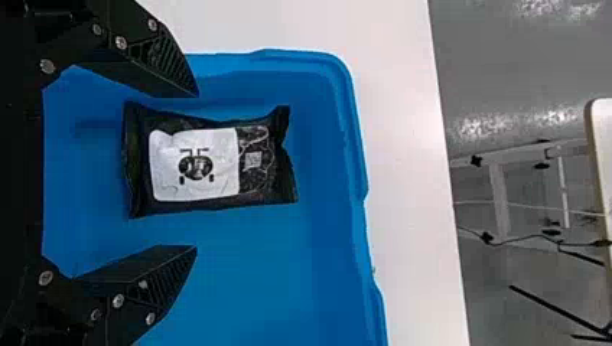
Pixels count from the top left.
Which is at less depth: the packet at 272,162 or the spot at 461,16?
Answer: The packet at 272,162
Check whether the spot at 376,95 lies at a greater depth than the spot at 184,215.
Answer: Yes
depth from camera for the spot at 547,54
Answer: Around 191.4 cm
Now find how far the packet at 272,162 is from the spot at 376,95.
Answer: Around 16.9 cm
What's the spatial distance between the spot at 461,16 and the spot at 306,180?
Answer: Around 172.6 cm
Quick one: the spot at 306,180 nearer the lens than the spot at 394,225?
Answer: Yes
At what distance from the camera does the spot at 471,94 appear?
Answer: Around 161.9 cm
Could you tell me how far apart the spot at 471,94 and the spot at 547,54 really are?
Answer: Around 77.2 cm
